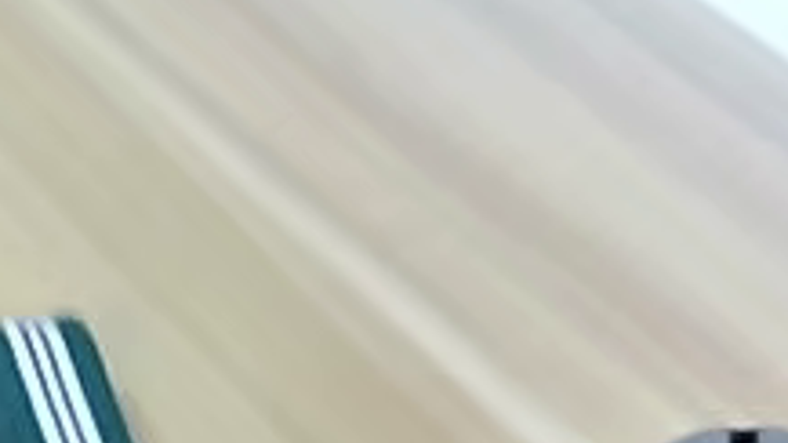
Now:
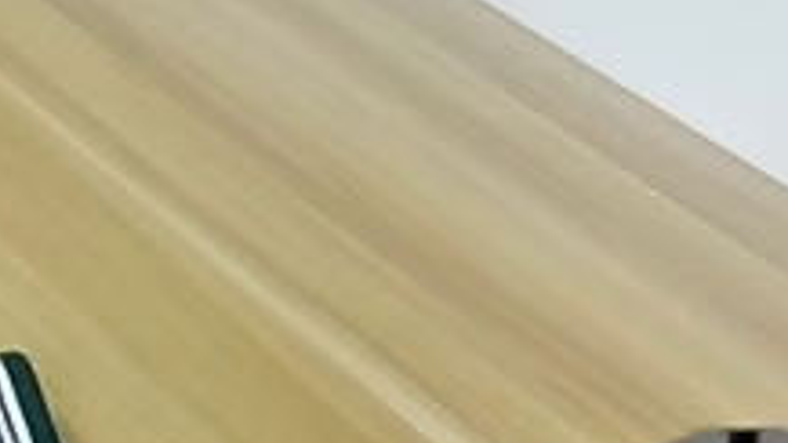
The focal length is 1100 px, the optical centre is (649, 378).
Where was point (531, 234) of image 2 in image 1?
[551, 127]
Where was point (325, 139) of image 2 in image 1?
[326, 8]
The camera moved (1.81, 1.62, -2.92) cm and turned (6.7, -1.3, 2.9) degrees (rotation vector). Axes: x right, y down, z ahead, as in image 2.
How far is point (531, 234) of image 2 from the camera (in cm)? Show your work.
In image 1: (551, 127)
Lens distortion: small
Corrected for the turn = (551, 127) rotated by (-6.7, 1.3, -2.9) degrees = (569, 264)
Disparity in x = 569 - 531 = 38 px
Pixels from centre = 569 - 649 = -80 px
Depth = (focal length * move right - pixels from centre * move ahead) / disparity = (1100 * 1.81 - (-80) * (-2.92)) / 38 = (1991 - 233.6) / 38 = 1757.4 / 38 = 46.2 cm
